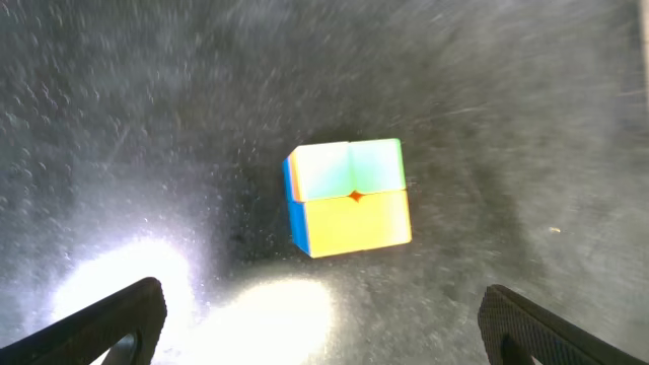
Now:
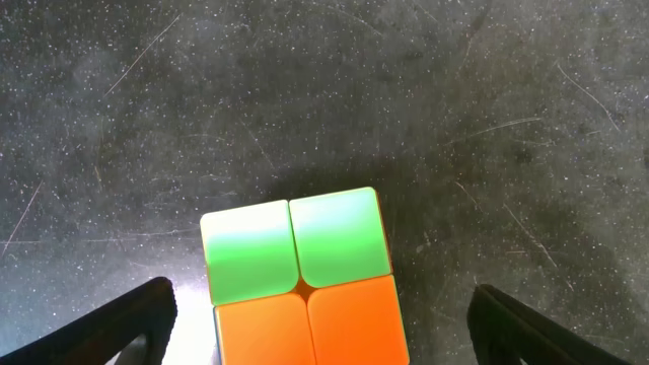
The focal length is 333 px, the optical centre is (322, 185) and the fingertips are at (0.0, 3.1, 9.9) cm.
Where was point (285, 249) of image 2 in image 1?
[346, 171]
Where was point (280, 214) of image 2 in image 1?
[343, 149]
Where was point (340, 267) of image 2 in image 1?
[377, 183]
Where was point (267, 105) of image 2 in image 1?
[307, 80]
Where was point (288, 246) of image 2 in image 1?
[348, 169]
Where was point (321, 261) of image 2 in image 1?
[367, 178]
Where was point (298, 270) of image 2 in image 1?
[353, 183]
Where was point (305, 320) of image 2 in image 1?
[357, 212]
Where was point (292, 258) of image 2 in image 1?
[350, 176]
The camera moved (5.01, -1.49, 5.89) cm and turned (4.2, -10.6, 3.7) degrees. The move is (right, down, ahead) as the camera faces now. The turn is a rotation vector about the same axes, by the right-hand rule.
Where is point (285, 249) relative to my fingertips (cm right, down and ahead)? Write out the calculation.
Same point in image 1: (346, 171)
Lens distortion: small
With the camera's turn undone = (346, 171) rotated by (-4.2, 10.6, -3.7) degrees = (409, 192)
Parallax in x = 409 - 285 = 124 px
Pixels from centre = 409 - 322 = 87 px
Depth = (focal length * move right - pixels from centre * move ahead) / parallax = (333 * 5.01 - 87 * 5.89) / 124 = (1668.33 - 512.43) / 124 = 1155.9 / 124 = 9.3 cm
Right of the camera = (x - centre x) * depth / focal length = (285 - 322) * 9.3 / 333 = -1.0 cm
Down from the camera = (y - centre y) * depth / focal length = (249 - 185) * 9.3 / 333 = 1.8 cm
From the fingertips = (right, down, depth) - fingertips = (-1.0, 1.8, 9.3) - (0.0, 3.1, 9.9) = (-1.0, -1.3, -0.6) cm
Is that point where the fingertips would close? maybe
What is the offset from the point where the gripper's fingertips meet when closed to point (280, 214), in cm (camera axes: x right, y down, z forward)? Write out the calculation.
Same point in image 1: (343, 149)
Lens distortion: small
With the camera's turn undone = (343, 149) rotated by (-4.2, 10.6, -3.7) degrees = (404, 170)
Parallax in x = 404 - 280 = 124 px
Pixels from centre = 404 - 322 = 82 px
Depth = (focal length * move right - pixels from centre * move ahead) / parallax = (333 * 5.01 - 82 * 5.89) / 124 = (1668.33 - 482.98) / 124 = 1185.35 / 124 = 9.6 cm
Right of the camera = (x - centre x) * depth / focal length = (280 - 322) * 9.6 / 333 = -1.2 cm
Down from the camera = (y - centre y) * depth / focal length = (214 - 185) * 9.6 / 333 = 0.8 cm
From the fingertips = (right, down, depth) - fingertips = (-1.2, 0.8, 9.6) - (0.0, 3.1, 9.9) = (-1.2, -2.3, -0.3) cm
Is that point where the fingertips would close? no
